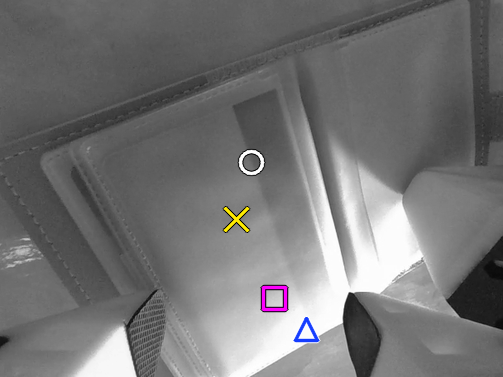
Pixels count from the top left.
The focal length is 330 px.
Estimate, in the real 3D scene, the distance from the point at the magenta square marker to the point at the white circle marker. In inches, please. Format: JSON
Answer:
{"estimate_in": 2.0}
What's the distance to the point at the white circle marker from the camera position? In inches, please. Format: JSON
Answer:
{"estimate_in": 3.7}
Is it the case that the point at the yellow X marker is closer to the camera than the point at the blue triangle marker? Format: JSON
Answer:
{"estimate": true}
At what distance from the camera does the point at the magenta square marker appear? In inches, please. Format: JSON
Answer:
{"estimate_in": 4.5}
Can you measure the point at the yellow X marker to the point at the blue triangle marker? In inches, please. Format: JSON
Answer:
{"estimate_in": 2.3}
